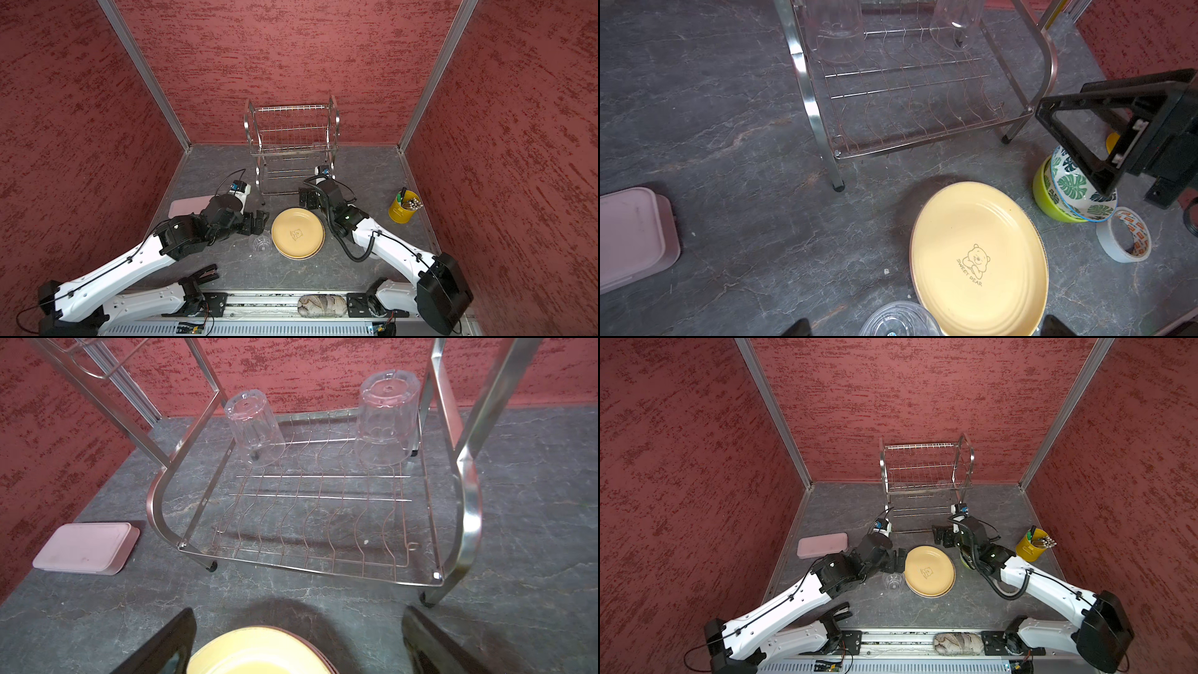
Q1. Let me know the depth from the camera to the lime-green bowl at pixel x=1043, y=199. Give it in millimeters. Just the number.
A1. 366

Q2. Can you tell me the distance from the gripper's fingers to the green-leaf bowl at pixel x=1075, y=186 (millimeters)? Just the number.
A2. 405

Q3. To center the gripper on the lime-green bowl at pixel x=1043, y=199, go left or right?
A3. right

